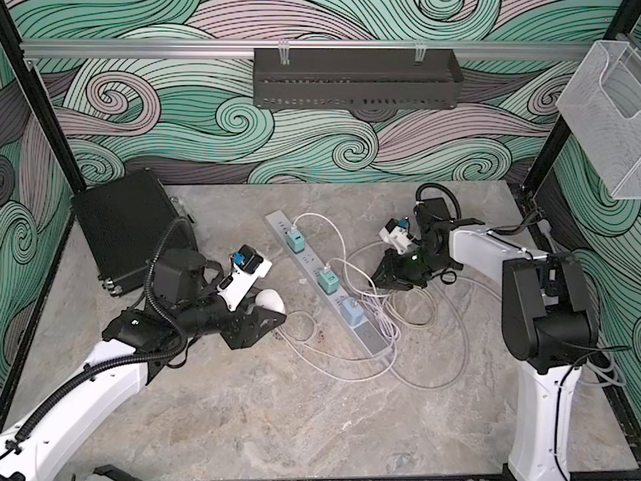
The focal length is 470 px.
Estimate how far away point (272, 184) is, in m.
1.259
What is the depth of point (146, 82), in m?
1.053
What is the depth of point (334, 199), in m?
1.214
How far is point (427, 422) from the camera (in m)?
0.860
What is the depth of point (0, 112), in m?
0.944
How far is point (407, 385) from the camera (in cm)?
89.6
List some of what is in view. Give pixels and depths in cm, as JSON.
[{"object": "white usb cable", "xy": [394, 347], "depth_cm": 91.9}, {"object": "small teal usb charger", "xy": [296, 243], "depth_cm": 103.5}, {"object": "beige coiled cable", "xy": [389, 385], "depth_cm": 89.9}, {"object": "black metal box", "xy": [121, 210], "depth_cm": 110.8}]
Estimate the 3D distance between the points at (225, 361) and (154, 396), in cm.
14.5
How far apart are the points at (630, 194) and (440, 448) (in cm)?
55.0
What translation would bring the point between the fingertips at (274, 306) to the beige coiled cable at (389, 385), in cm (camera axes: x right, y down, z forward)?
21.4, 16.9, 11.4
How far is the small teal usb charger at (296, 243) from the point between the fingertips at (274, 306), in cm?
27.1
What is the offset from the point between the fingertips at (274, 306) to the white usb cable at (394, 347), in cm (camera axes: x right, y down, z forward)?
23.0, 10.1, 13.4
